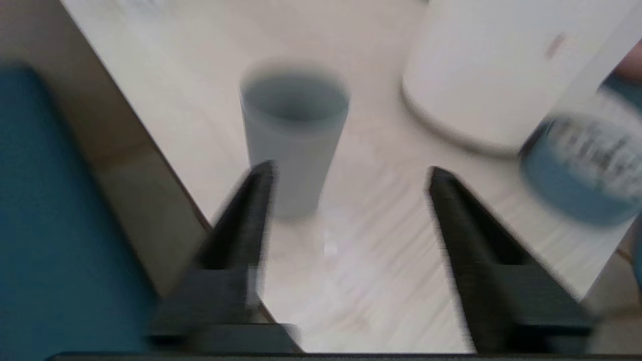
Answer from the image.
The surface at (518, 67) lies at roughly 30.3 cm from the camera.
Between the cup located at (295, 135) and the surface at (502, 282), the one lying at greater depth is the cup located at (295, 135).
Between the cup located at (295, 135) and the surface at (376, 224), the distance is 13.6 cm.
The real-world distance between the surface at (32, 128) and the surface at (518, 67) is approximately 86.4 cm.
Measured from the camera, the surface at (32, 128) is 67.5 cm away.
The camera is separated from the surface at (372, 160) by 35.9 cm.
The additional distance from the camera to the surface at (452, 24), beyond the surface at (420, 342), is 9.3 cm.
